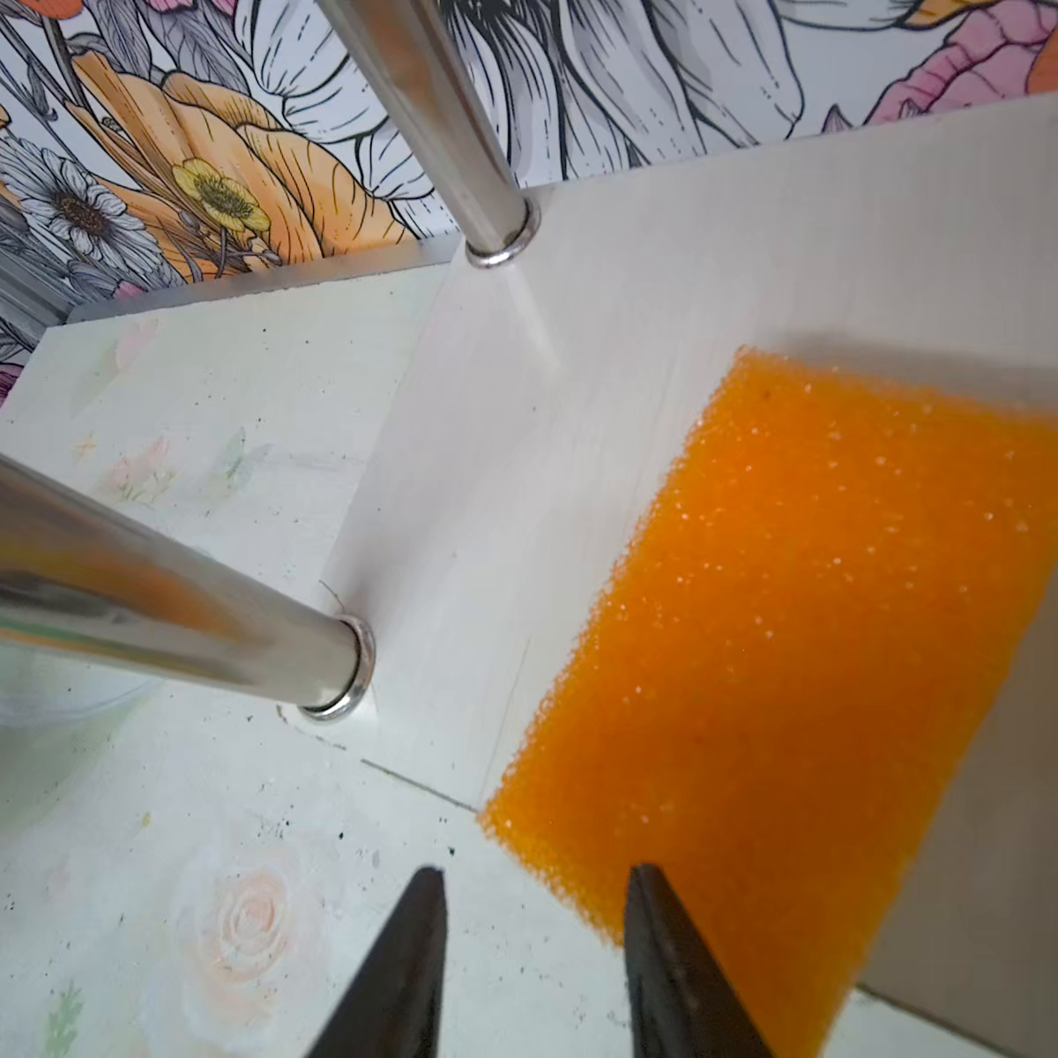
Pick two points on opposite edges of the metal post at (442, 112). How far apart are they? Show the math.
Real size ≈ 2.5 cm
Opposite edges: (404, 136), (475, 93)
Apparent size = √((475 - 404)² + (136 - 93)²) = 83 px
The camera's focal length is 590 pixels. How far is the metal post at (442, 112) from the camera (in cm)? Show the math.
Depth = focal length · real size / apparent size = 590 · 2.5 / 83 = 17.8 cm
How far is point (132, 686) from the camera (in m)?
0.33
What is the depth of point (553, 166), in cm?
31.8
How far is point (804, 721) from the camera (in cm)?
10.7
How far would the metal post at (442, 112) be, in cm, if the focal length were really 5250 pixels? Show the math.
Depth = focal length · real size / apparent size = 5250 · 2.5 / 83 = 158.1 cm
